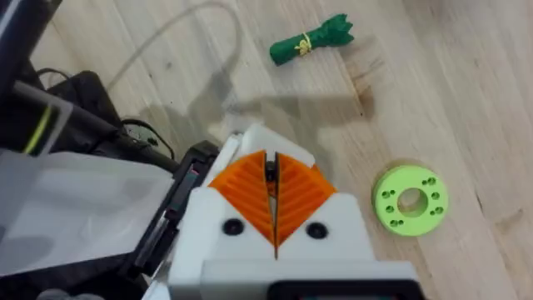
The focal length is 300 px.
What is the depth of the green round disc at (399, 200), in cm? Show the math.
Physical size ~ 9.0 cm
Endpoints: (373, 200), (447, 200)
Size in pixels = 447 - 373 = 74 px
Depth = focal length * physical size / size in pixels = 300 * 9.0 / 74 = 36.5 cm
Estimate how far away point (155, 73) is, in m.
0.38
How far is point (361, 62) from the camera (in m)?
0.38
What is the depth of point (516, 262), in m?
0.40
